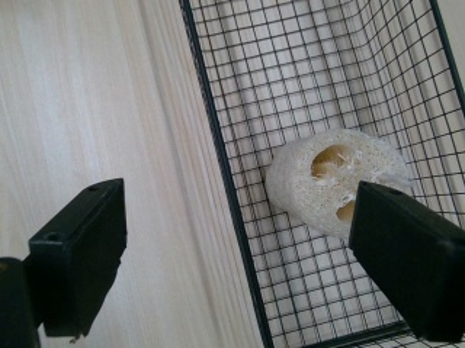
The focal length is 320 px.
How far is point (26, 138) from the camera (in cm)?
25.7
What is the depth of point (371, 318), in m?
0.248
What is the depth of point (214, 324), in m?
0.246
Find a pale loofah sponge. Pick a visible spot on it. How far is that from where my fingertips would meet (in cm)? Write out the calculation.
Where the fingertips would meet: pixel (232, 192), depth ≈ 11.2 cm
Pale loofah sponge: pixel (321, 163), depth ≈ 18.3 cm
Ahead = object depth - fingertip depth = 18.3 - 11.2 = 7.1 cm
Right of the fingertips ≈ 5.7 cm
Down from the fingertips ≈ -1.3 cm
Straight-line distance = sqrt(ahead^2 + right^2 + down^2) = sqrt(7.1^2 + 5.7^2 + (-1.3)^2) = 9.2 cm
